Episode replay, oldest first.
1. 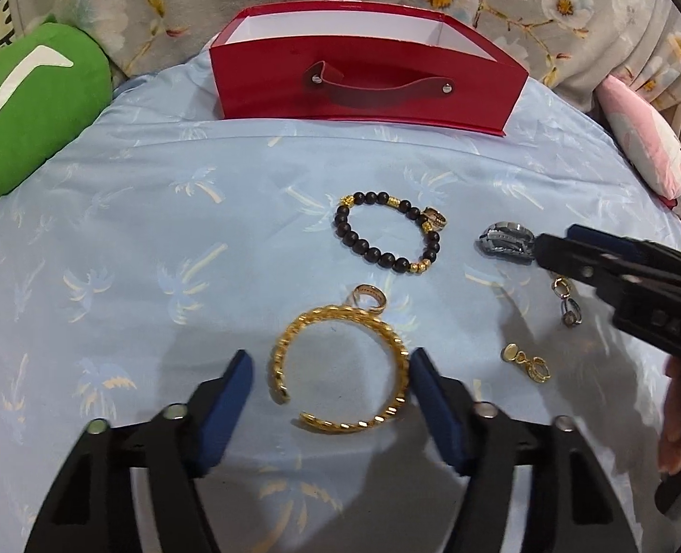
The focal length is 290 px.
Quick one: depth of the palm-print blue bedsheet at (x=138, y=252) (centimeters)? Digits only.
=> 15.5
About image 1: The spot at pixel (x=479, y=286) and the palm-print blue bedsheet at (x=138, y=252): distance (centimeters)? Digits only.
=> 21.1
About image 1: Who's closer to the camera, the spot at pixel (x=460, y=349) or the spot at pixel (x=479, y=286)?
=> spot at pixel (x=460, y=349)
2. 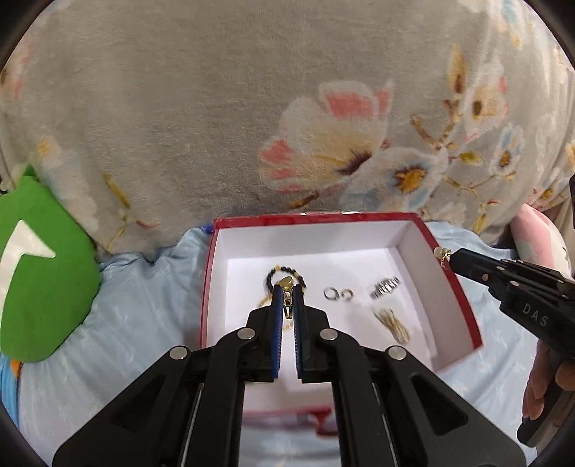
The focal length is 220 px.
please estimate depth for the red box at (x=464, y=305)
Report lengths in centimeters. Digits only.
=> 22.0
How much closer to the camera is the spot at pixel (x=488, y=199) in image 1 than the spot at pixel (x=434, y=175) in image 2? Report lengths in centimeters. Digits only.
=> 13.7
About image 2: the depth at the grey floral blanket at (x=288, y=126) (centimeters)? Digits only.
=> 24.9
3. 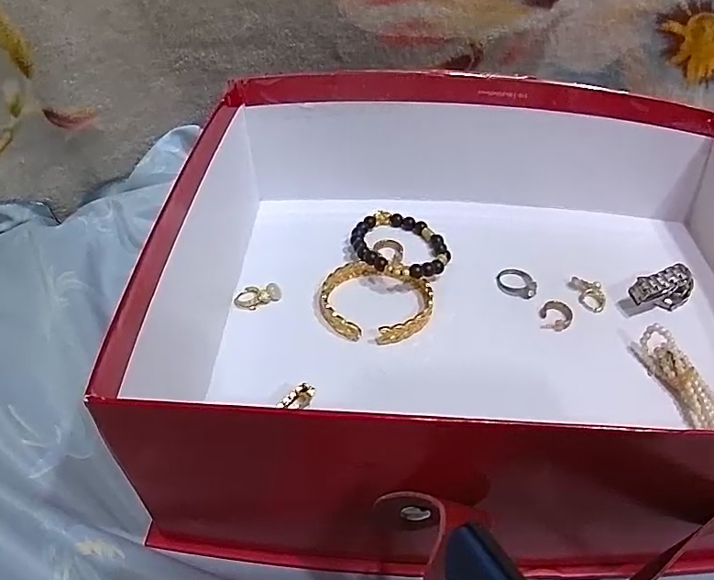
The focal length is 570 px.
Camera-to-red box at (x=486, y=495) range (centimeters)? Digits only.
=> 15.9
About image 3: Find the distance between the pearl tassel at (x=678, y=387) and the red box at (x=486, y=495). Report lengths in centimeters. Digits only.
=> 16.5
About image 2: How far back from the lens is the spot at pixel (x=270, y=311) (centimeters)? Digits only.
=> 9.4
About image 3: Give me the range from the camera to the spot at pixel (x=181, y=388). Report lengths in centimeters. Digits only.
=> 22.3
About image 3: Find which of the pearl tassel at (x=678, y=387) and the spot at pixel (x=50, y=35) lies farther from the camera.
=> spot at pixel (x=50, y=35)
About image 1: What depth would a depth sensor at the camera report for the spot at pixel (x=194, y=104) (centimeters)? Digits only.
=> 27.6
